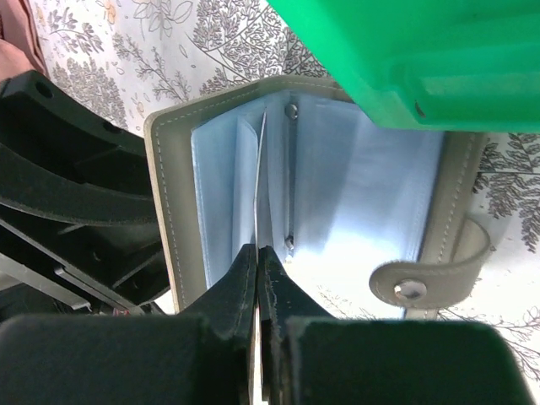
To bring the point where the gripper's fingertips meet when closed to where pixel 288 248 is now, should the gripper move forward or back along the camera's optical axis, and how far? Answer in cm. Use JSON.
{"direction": "forward", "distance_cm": 4.1}

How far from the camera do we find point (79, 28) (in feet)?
0.96

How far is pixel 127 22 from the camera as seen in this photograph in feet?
0.79

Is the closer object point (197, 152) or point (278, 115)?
point (197, 152)

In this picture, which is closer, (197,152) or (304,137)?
(197,152)

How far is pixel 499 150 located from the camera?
0.390ft

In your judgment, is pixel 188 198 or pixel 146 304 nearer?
pixel 188 198

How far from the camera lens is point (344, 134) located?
15.2 cm

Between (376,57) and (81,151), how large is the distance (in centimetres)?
14.5

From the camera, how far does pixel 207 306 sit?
8.3 centimetres

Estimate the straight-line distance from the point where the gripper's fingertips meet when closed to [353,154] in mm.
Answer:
56

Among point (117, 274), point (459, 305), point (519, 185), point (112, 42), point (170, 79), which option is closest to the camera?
point (519, 185)

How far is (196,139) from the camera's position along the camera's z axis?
0.12 metres

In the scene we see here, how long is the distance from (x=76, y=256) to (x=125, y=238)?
22mm

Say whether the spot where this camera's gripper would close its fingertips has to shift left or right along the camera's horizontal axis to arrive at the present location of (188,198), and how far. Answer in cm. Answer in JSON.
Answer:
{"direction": "left", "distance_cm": 2.6}

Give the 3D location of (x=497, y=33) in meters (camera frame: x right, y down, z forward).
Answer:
(0.050, -0.037, 0.082)

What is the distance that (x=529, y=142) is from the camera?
0.11m

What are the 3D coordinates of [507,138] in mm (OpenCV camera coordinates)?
(75, -20, 116)

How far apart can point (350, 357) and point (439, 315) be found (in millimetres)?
148

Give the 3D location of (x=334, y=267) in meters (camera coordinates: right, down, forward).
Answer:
(0.032, 0.033, 0.185)

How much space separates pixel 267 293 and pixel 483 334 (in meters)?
0.06

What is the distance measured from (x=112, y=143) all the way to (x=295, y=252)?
10.7 cm

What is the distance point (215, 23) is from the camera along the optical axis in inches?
7.26

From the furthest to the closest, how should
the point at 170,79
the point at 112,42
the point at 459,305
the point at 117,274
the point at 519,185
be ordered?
the point at 112,42 > the point at 170,79 > the point at 117,274 > the point at 459,305 > the point at 519,185

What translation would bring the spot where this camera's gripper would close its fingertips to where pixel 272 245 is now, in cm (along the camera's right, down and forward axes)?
(0.6, -0.1, 1.6)

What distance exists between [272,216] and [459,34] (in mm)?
97

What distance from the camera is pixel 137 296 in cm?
18.4
